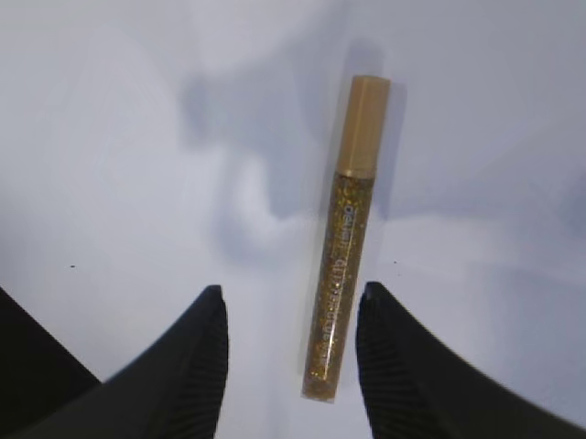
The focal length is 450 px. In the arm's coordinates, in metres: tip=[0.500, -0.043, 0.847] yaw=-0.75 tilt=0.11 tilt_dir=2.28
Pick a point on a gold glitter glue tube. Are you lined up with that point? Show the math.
Gold glitter glue tube: pixel (354, 174)
Where the gripper would land: (302, 211)
Gap right in the picture: about 0.018 m
Gap up in the picture: about 0.019 m
Picture right, in the arm's axes = (cos(yaw), sin(yaw)) = (cos(-0.75), sin(-0.75)) = (0.732, -0.682)
Picture up, in the arm's axes = (-sin(yaw), cos(yaw)) = (0.682, 0.732)
Move = gap right * picture right + gap up * picture up = 0.018 * (0.732, -0.682) + 0.019 * (0.682, 0.732) = (0.026, 0.002) m
Goal = tip + move = (0.500, -0.043) + (0.026, 0.002) = (0.526, -0.041) m
Distance to move = sqrt(0.026^2 + 0.002^2) = 0.026 m
Lined up (within 0.02 m)? 0.026 >= 0.02, so no
